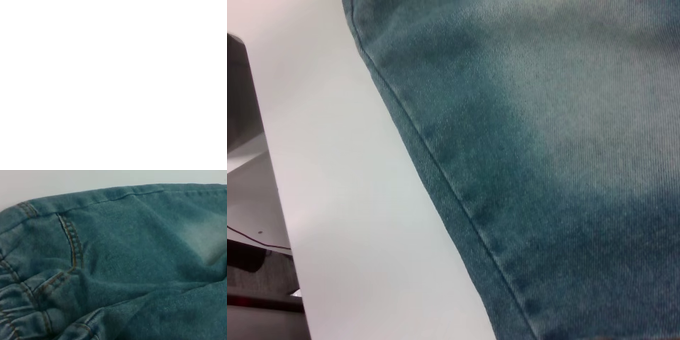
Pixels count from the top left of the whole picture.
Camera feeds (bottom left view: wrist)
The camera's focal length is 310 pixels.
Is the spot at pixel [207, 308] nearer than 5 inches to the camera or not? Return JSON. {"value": false}
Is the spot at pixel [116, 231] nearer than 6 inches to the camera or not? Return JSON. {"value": false}
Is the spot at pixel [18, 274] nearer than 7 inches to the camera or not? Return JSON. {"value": false}
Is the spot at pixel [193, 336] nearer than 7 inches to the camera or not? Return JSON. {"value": false}
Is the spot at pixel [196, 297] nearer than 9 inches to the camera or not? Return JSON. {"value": false}
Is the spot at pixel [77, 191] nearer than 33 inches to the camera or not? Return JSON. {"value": true}
